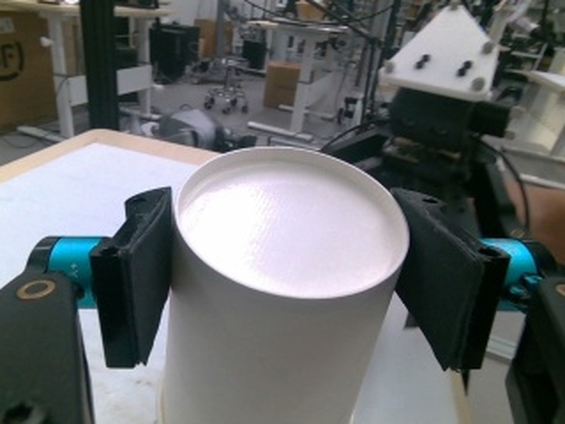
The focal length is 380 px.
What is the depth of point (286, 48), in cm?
451.3
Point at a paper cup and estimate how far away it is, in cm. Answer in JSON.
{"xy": [286, 230], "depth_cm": 9.3}
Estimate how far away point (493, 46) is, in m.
0.19
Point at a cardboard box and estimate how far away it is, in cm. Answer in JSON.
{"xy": [4, 60], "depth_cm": 213.5}
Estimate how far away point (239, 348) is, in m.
0.08
